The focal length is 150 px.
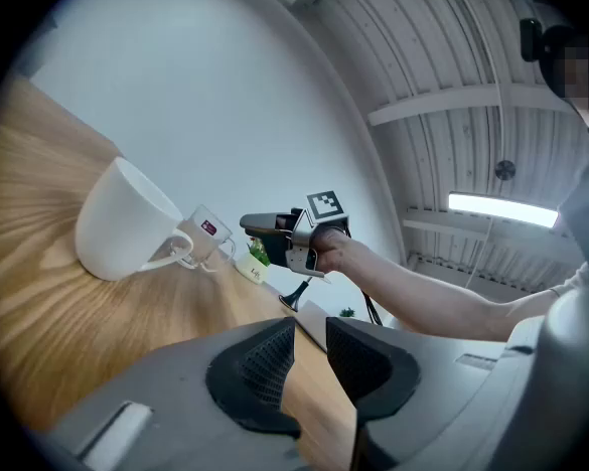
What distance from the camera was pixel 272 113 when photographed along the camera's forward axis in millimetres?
1075

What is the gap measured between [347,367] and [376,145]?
217.9 cm

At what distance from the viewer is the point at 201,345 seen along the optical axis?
59mm

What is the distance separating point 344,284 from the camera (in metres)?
1.92

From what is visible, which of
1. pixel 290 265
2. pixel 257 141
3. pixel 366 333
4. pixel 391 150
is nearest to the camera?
pixel 366 333

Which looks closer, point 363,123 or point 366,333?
point 366,333

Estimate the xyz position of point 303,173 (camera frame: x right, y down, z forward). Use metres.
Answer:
(0.077, -0.560, 1.313)

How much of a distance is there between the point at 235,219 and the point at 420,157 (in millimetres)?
2374

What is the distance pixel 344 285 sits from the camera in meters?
1.93

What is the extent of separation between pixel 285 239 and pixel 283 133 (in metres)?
1.24

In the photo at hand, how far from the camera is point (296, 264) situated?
0.26m

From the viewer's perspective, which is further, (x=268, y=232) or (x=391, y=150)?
(x=391, y=150)

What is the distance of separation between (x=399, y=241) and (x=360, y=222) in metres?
1.27

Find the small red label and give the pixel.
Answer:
(209, 226)

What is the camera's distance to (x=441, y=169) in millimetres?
1416

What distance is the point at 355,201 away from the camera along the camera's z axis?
1724 mm

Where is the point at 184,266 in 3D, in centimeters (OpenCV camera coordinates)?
(-19.6, 5.4, 23.9)

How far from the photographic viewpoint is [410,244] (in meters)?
2.66
